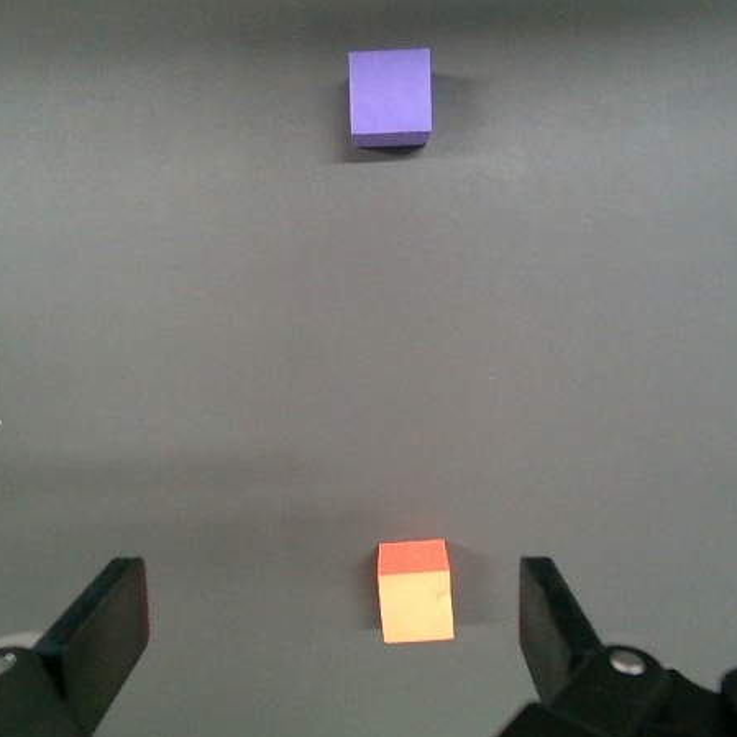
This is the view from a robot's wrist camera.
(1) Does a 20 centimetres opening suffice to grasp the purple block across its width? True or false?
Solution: True.
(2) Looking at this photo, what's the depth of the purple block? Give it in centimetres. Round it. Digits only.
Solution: 47
